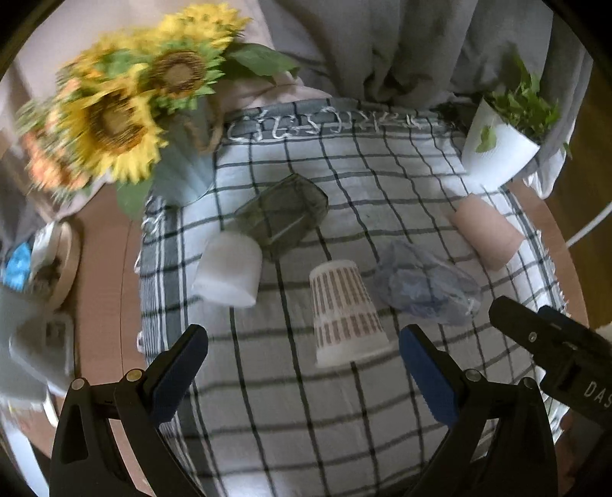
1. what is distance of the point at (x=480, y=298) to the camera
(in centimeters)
20.7cm
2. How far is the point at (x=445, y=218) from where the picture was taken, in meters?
0.318m
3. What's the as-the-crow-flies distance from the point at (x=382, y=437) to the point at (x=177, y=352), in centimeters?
24.6cm
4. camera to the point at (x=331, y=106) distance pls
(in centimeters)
36.5cm
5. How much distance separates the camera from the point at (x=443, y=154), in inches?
15.2in
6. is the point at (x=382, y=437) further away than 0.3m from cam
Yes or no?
no
